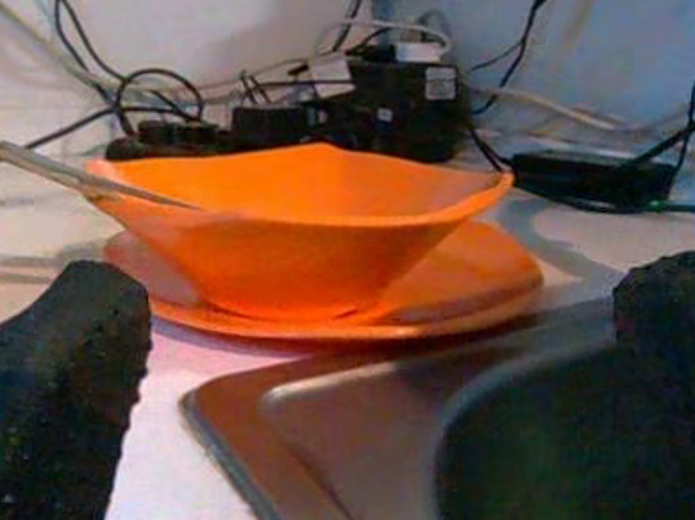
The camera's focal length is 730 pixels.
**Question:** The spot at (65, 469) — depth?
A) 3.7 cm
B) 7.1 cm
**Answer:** B) 7.1 cm

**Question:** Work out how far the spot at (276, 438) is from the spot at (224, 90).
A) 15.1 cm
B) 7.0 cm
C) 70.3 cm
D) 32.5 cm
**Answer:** C) 70.3 cm

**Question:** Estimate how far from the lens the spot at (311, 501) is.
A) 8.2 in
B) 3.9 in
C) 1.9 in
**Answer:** A) 8.2 in

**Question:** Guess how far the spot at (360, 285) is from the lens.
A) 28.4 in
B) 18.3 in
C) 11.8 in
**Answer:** C) 11.8 in

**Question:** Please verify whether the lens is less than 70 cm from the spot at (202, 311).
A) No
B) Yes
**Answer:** B) Yes

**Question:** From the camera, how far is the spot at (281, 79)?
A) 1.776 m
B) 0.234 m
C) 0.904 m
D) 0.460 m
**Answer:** C) 0.904 m

